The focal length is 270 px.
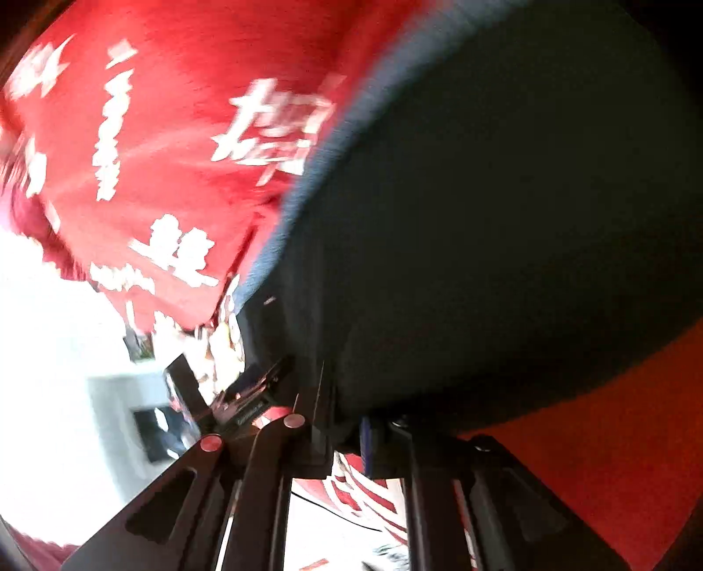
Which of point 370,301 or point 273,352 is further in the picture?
point 273,352

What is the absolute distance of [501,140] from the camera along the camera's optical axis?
7.5 cm

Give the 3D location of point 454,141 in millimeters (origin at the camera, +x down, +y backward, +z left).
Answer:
(-65, -90, -44)

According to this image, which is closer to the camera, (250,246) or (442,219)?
(442,219)

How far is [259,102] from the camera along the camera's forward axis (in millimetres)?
203

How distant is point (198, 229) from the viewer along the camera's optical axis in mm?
410

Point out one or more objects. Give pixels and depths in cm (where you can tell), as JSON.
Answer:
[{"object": "grey box", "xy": [123, 395], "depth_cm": 281.1}, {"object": "pants", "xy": [505, 264], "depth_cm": 8.5}, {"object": "bright white floor", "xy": [53, 352]}]

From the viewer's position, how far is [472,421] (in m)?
0.097

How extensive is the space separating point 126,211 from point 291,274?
0.402 meters

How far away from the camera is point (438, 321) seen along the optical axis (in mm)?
110

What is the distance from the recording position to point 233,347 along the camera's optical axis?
54.7 centimetres

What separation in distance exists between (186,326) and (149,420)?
332.3cm

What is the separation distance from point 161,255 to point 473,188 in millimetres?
572

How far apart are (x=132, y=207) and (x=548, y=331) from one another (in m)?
0.557

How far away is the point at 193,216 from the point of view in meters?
0.382

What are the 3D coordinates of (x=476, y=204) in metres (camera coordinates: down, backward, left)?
(-0.037, -0.090, -0.050)

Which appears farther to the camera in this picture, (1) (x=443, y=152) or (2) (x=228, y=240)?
(2) (x=228, y=240)

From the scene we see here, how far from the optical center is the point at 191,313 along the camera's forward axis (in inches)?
34.11
